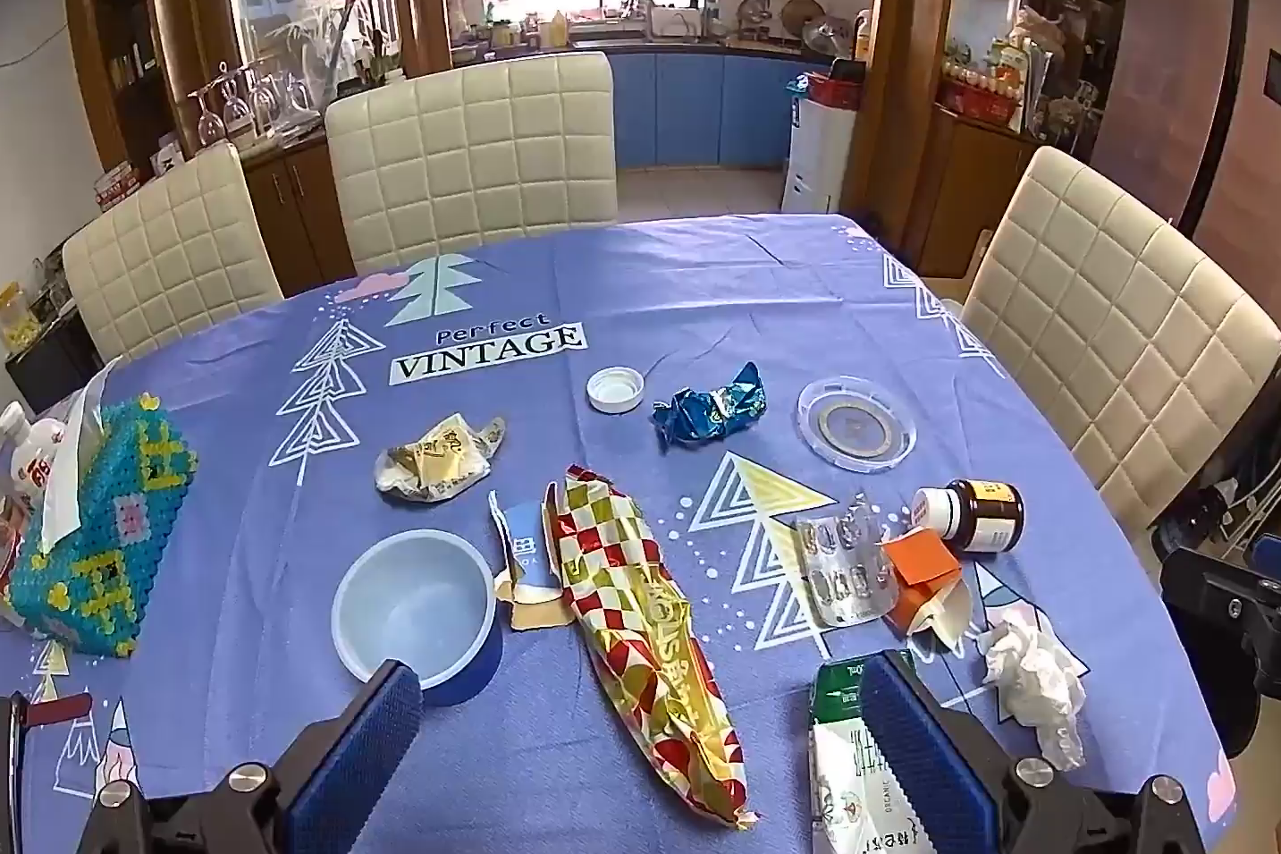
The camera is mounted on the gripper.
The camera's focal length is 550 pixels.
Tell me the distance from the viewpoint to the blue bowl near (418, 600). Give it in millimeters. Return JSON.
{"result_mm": 292}
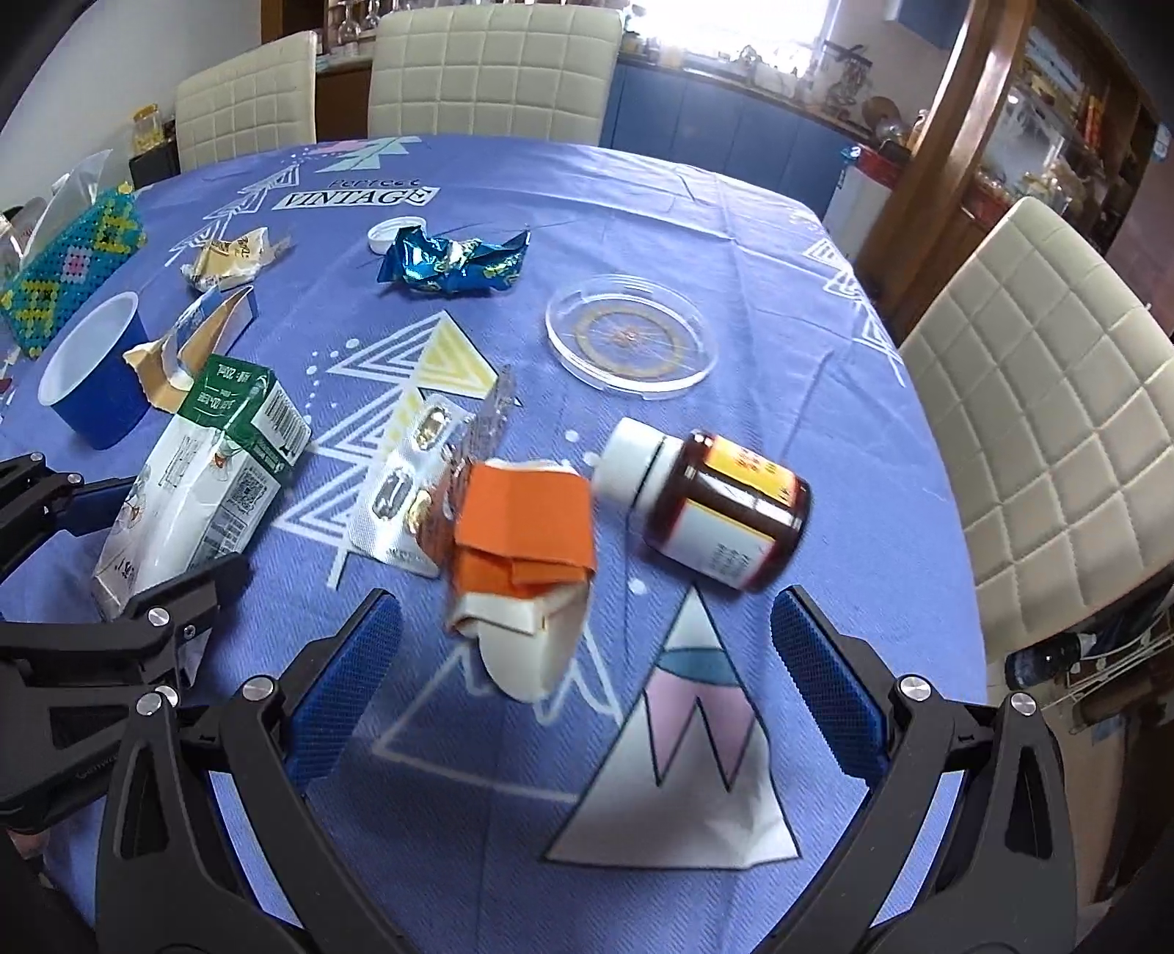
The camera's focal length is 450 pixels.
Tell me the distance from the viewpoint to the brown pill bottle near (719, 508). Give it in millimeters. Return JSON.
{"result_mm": 130}
